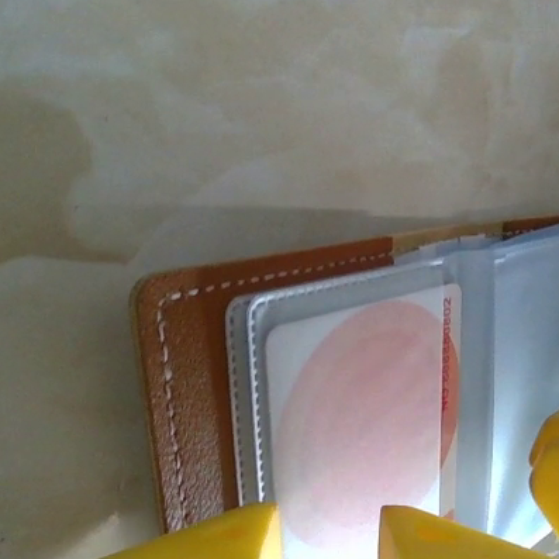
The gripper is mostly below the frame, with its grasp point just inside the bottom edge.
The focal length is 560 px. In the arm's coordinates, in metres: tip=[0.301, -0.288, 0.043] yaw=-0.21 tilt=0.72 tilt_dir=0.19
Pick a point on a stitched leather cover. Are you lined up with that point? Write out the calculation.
Stitched leather cover: pixel (180, 304)
Going straight down, the gripper lands at: (282, 498)
Offset right in the image ≈ -0.016 m
Offset up in the image ≈ 0.038 m
Image right, in the arm's axes = (cos(yaw), sin(yaw)) = (cos(-0.21), sin(-0.21)) = (0.978, -0.208)
Image up, in the arm's axes = (-sin(yaw), cos(yaw)) = (0.208, 0.978)
Move = offset right × image right + offset up × image up = -0.016 × (0.978, -0.208) + 0.038 × (0.208, 0.978) = (-0.008, 0.040) m
Goal = tip + move = (0.301, -0.288) + (-0.008, 0.040) = (0.293, -0.248) m
Length of the move = √((-0.008)² + 0.040²) = 0.041 m
Lined up (within 0.02 m)? 0.041 ≥ 0.02, so no
